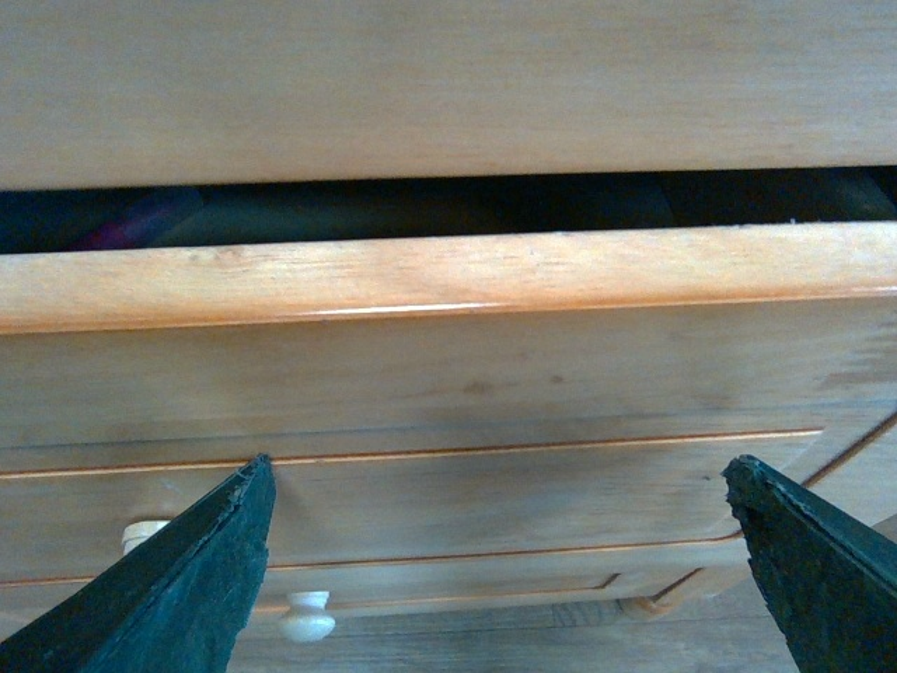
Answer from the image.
> What planar nudge makes the fingers point straight at the small round knob at x=306, y=623?
Options: right: 2.7 inches, then up: 5.9 inches | left: 2.7 inches, then down: 5.9 inches | left: 2.7 inches, then up: 5.9 inches | right: 2.7 inches, then down: 5.9 inches
left: 2.7 inches, then down: 5.9 inches
> How far does the arm still need to advance before the fingertips are even with the small round knob at x=306, y=623?
Options: 1.1 inches | 4.1 inches | 1.7 inches | 2.6 inches
2.6 inches
